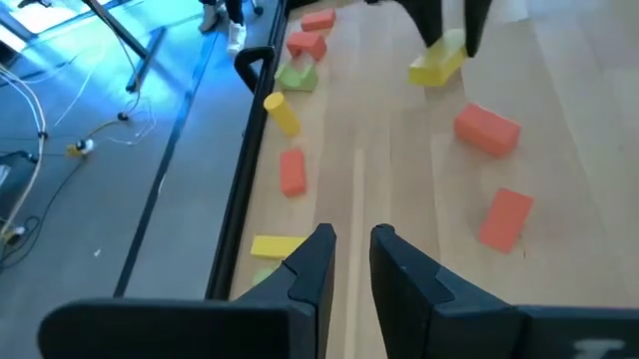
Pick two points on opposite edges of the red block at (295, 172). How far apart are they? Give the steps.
Real size ≈ 3.4 cm
Opposite edges: (279, 173), (304, 172)
Size in the image = sqrt((304 - 279)^2 + (173 - 172)^2) = 25 px
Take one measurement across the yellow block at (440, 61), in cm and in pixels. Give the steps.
Real size ≈ 2.5 cm
Opposite edges: (429, 48), (451, 73)
Size in the image = sqrt((451 - 429)^2 + (73 - 48)^2) = 33 px
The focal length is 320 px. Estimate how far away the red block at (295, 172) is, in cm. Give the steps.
Depth = focal length * real size / size in the image = 320 * 3.4 / 25 = 43.5 cm
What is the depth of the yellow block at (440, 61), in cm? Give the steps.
Depth = focal length * real size / size in the image = 320 * 2.5 / 33 = 24.2 cm
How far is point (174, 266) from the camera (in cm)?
149.1
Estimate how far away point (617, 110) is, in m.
0.330
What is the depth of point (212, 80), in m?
2.175
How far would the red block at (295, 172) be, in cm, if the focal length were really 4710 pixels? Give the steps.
Depth = focal length * real size / size in the image = 4710 * 3.4 / 25 = 640.6 cm
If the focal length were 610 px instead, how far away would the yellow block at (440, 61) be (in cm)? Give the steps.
Depth = focal length * real size / size in the image = 610 * 2.5 / 33 = 46.2 cm
